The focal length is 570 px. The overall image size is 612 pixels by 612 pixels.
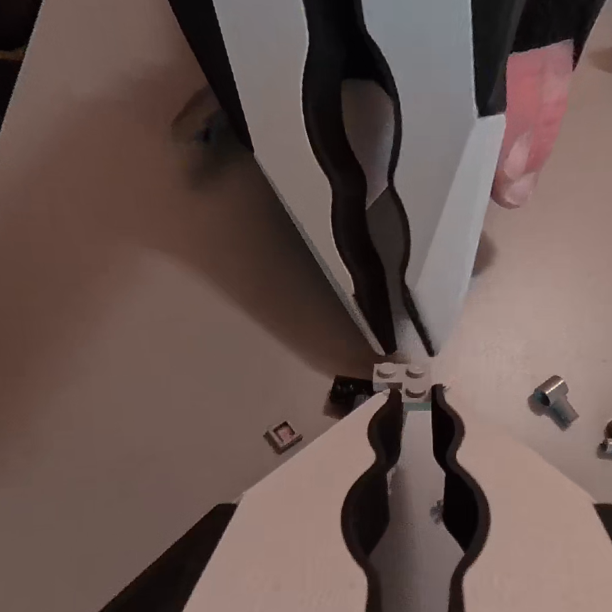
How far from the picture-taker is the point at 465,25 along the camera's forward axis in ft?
0.426

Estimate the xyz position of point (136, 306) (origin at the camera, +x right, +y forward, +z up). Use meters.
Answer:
(-0.049, 0.196, -0.003)

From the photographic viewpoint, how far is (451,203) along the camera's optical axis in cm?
14.3

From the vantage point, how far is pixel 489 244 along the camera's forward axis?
20.3 cm

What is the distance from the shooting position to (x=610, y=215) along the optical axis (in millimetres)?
208

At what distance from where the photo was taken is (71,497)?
16.8 cm

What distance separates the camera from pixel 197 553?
8.2cm

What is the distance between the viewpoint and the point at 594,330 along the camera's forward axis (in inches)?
7.32

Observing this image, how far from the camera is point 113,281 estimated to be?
201 mm

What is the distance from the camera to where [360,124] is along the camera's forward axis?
0.215m
